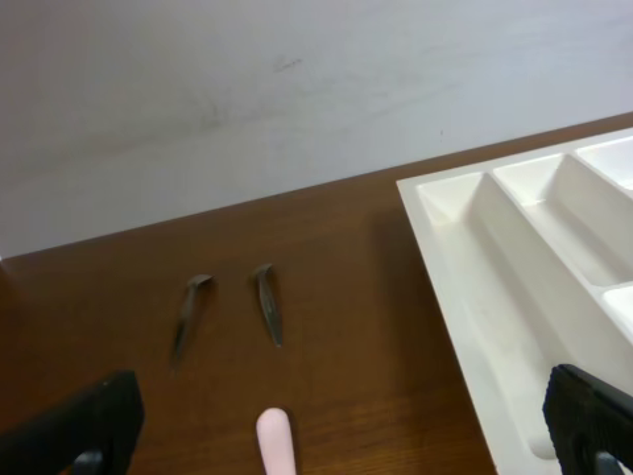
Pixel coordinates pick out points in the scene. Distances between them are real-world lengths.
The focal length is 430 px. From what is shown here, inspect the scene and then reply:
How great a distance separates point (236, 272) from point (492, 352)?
282 mm

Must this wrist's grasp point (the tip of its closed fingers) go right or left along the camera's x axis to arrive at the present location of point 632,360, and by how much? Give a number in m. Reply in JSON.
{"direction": "right", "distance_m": 0.161}

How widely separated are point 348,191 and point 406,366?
0.32 meters

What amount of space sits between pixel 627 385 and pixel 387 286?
20.2 cm

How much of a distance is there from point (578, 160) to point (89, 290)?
0.56 meters

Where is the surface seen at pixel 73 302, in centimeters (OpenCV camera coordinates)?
(-28.3, 7.6, 51.8)

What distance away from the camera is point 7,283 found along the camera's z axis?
618 millimetres

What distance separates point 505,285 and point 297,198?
329 millimetres

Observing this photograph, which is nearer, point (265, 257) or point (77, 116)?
point (265, 257)

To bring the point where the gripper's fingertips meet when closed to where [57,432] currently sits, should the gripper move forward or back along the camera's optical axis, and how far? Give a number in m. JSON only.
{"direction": "back", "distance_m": 0.023}

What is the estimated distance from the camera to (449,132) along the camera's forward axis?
587 mm

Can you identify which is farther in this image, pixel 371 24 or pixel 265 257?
pixel 371 24

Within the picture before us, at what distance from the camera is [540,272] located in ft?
1.03

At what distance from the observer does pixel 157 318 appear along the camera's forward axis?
0.44 m

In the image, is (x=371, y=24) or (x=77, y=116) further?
(x=77, y=116)

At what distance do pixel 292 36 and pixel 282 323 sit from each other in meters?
0.36

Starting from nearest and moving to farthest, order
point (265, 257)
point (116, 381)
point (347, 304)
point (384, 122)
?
point (116, 381), point (347, 304), point (265, 257), point (384, 122)

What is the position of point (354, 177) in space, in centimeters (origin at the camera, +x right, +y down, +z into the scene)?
(5.5, -8.6, 61.4)

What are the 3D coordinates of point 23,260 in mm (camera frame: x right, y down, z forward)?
(-441, 35, 674)

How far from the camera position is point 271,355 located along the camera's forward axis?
13.95 inches

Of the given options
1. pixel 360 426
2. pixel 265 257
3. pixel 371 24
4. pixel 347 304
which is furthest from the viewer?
pixel 371 24

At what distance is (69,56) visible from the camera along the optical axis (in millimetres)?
550

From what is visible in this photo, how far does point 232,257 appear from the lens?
0.51m

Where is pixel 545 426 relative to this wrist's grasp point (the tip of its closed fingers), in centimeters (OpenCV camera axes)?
(12.9, 7.8, 14.6)

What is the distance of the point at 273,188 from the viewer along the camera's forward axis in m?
0.63

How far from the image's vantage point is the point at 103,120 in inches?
23.04

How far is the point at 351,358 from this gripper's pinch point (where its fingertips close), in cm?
24.1
